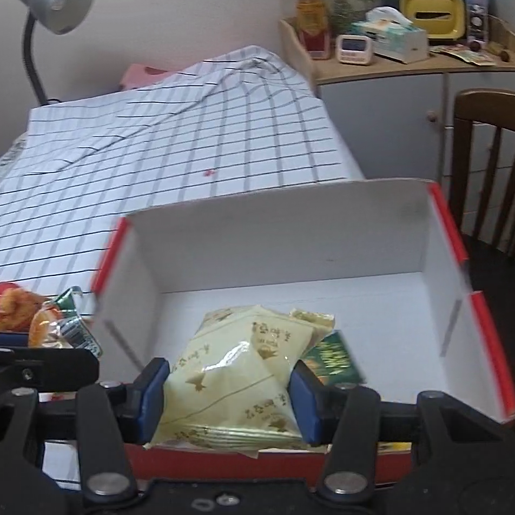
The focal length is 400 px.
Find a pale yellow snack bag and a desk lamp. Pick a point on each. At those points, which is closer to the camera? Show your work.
Pale yellow snack bag: pixel (226, 397), depth ~ 12.4 cm
Desk lamp: pixel (58, 4), depth ~ 62.8 cm
Compare the depths: 12.4 < 62.8
Answer: pale yellow snack bag
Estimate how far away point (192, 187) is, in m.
0.585
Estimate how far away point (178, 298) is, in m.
0.427
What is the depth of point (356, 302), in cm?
37.0
